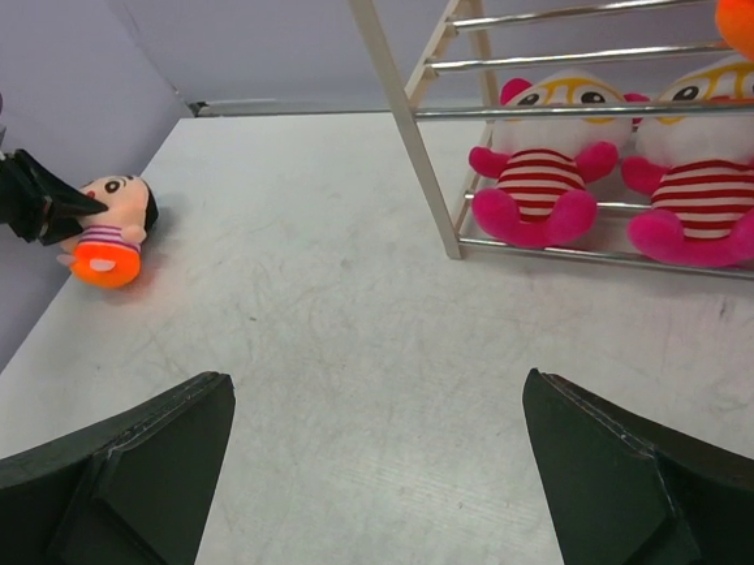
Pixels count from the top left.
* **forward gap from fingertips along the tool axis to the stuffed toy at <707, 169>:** 10.3 inches
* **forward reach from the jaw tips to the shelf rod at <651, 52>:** 11.0 inches
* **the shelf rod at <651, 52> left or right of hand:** Right
